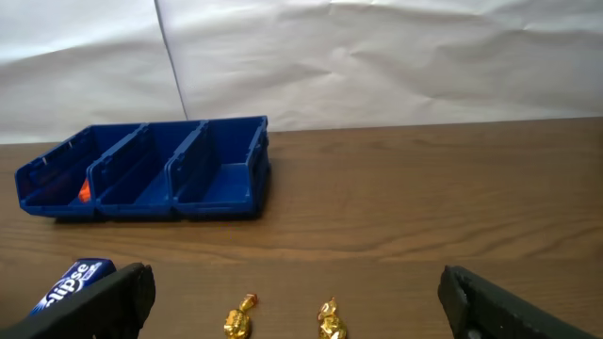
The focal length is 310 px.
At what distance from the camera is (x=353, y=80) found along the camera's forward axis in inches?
21.33

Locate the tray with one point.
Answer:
(221, 199)

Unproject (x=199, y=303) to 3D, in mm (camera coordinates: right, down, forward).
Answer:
(-94, 123, 287)

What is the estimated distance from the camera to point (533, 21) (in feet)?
1.63

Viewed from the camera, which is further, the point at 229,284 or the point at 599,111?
the point at 599,111

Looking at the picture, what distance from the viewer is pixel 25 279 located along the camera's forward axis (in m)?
0.33

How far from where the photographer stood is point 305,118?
0.58m

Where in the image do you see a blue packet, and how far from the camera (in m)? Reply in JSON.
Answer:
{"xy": [71, 283], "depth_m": 0.281}

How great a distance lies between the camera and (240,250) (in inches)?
13.55

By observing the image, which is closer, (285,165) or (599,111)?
(285,165)

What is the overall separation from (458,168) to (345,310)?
0.991 ft

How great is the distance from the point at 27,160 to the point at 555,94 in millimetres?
1001

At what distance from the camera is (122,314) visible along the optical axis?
0.08 meters

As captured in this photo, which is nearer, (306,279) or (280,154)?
(306,279)

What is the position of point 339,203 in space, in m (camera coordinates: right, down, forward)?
(0.052, 0.041, 0.405)

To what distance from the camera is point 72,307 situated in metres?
0.07

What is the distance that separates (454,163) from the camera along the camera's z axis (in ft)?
1.55

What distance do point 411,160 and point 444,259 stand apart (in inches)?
8.21

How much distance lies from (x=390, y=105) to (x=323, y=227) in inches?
12.07
